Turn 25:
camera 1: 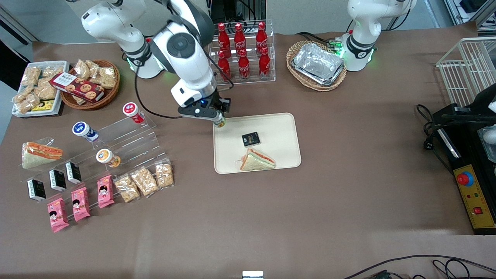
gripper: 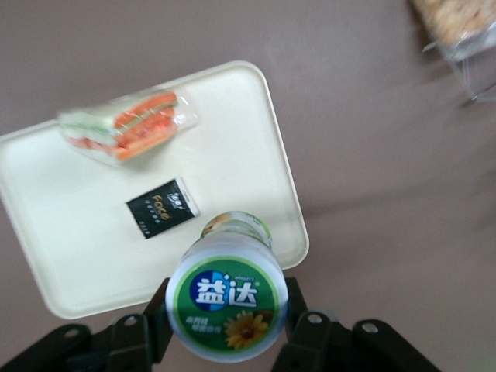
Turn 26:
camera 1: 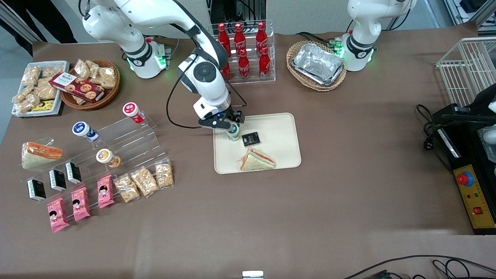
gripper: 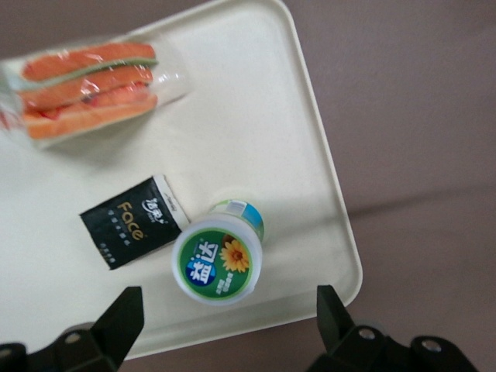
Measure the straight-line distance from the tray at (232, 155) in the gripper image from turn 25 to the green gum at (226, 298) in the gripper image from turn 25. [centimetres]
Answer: 27
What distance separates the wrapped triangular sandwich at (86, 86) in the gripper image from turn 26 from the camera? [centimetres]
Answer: 19
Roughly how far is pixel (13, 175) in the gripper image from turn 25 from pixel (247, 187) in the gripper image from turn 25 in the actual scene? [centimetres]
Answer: 32
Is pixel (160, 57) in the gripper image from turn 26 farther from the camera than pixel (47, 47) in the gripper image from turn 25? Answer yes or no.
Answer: No.
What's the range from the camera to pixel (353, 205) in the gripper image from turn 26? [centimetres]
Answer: 25
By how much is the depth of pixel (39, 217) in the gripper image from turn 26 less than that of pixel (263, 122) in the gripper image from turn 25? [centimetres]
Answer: 10
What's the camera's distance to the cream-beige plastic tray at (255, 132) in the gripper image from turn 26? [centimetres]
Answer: 25
